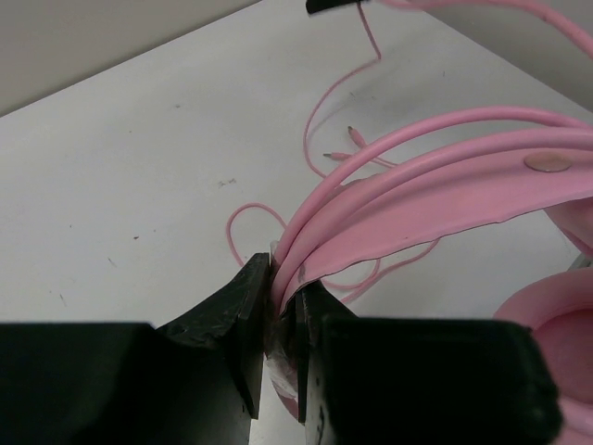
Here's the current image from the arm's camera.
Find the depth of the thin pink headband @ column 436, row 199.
108 mm.
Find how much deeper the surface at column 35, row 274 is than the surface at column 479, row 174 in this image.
314 mm.
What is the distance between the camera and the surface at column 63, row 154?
507 mm.
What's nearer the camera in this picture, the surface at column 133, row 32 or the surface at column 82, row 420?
The surface at column 82, row 420.
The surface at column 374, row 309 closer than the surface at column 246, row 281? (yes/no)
No.
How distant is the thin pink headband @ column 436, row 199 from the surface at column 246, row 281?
62 mm.
